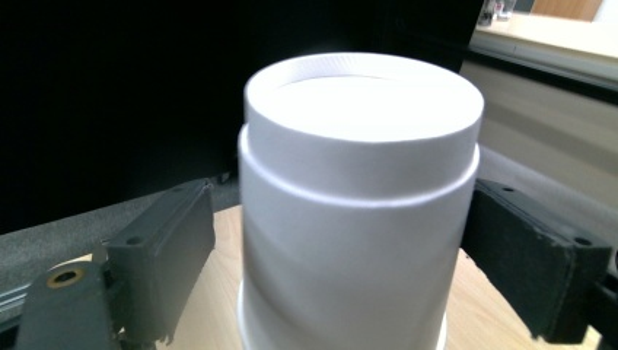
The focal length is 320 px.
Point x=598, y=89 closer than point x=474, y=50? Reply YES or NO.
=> YES
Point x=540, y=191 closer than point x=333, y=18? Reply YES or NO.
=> NO
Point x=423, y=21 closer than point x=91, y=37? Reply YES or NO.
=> NO
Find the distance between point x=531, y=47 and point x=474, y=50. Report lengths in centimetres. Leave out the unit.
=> 30.7
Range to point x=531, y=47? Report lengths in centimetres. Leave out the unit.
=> 116.6
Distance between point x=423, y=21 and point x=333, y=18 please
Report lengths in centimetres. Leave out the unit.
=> 31.6
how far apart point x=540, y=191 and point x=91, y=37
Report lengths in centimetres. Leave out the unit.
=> 169.7
